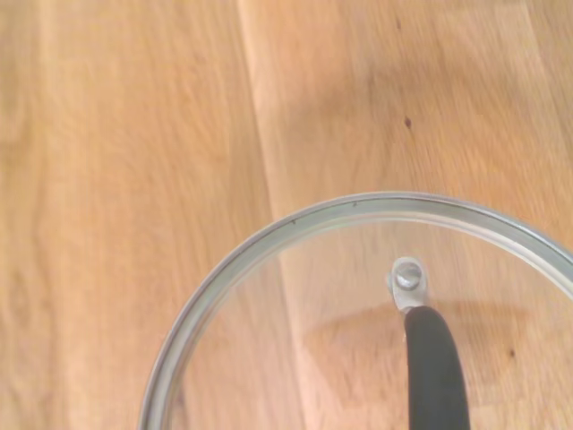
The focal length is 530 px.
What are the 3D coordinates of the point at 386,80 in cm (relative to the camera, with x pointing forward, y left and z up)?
(27.6, -4.7, 7.1)

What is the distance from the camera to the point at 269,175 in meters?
0.263

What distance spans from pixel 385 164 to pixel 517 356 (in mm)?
108

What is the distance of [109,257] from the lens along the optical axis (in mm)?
252

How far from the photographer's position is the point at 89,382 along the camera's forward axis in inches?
9.43

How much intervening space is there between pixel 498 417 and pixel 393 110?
0.499 ft

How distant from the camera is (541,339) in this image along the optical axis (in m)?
0.250

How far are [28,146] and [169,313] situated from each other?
106 mm

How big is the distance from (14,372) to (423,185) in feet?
0.678

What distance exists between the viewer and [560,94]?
27.8 centimetres

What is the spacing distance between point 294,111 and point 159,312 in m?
0.117

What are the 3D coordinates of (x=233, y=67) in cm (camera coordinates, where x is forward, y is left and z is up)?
(27.4, 3.1, 7.7)

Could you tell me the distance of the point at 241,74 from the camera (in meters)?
0.273

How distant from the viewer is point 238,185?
26.1cm

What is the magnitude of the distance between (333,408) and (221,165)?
0.125 m

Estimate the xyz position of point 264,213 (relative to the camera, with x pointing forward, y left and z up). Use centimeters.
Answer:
(25.9, 1.4, 0.2)

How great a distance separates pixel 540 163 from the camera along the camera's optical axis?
0.270 metres

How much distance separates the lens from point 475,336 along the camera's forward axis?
0.817 feet
